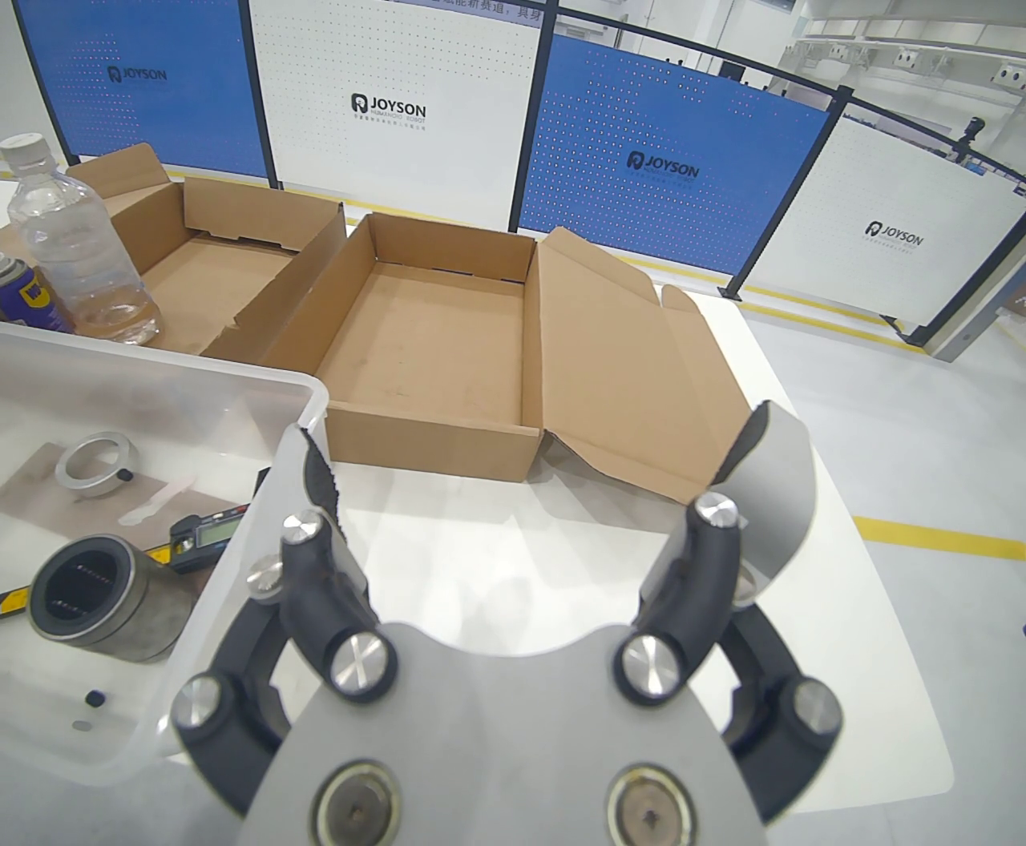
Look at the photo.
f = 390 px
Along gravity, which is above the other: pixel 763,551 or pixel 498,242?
Pixel 763,551 is higher.

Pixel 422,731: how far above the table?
Its height is 21 cm.

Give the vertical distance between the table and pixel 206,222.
Its height is 3 cm.

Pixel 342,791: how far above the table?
It's 21 cm up.

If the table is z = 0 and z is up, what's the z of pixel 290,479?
Its height is 19 cm.

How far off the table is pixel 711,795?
Its height is 22 cm.

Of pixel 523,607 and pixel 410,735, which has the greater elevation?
Pixel 410,735 is higher.

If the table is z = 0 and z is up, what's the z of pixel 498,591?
Its height is 0 cm.

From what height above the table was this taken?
It's 28 cm up.

